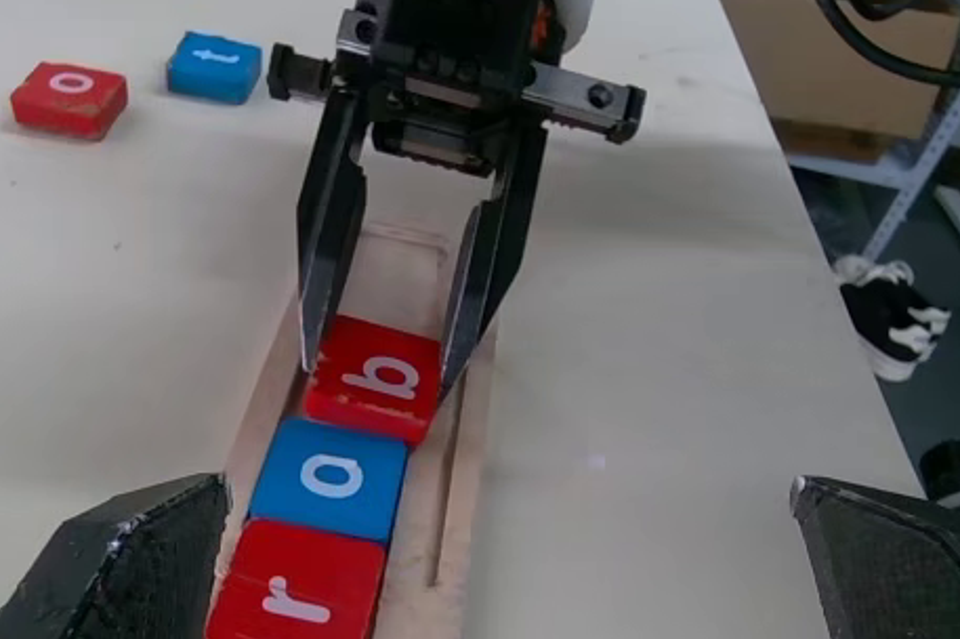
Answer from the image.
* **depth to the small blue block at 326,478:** 8 inches
